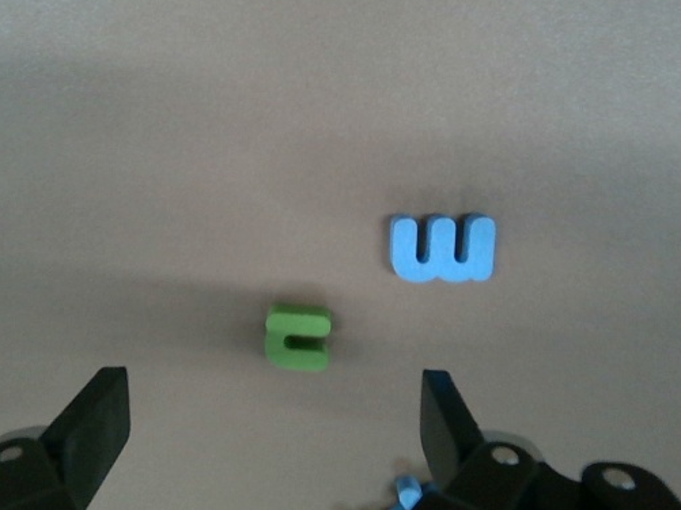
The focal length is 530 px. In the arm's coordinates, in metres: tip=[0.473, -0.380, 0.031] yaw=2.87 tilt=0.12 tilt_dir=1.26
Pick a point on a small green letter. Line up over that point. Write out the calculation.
Small green letter: pixel (298, 336)
Spot straight below the gripper: (280, 350)
Error right in the image ≈ 0.007 m
Error up in the image ≈ 0.002 m
Image right, in the arm's axes = (cos(yaw), sin(yaw)) = (cos(2.87), sin(2.87)) = (-0.963, 0.268)
Image up, in the arm's axes = (-sin(yaw), cos(yaw)) = (-0.268, -0.963)
Move = error right × image right + error up × image up = 0.007 × (-0.963, 0.268) + 0.002 × (-0.268, -0.963) = (-0.007, 0.000) m
Target = tip + move = (0.473, -0.380) + (-0.007, 0.000) = (0.466, -0.380) m
Length of the move = √((-0.007)² + 0.000²) = 0.007 m
Lined up to begin with (within 0.02 m)? 0.007 < 0.02, so yes
